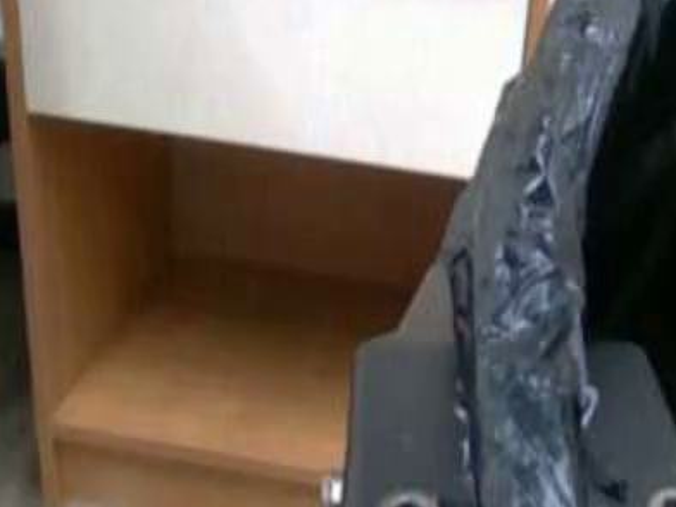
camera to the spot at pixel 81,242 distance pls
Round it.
Approximately 76 cm.
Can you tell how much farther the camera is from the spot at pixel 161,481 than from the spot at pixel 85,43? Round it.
Approximately 12 cm.
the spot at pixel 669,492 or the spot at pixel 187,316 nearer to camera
The spot at pixel 669,492.
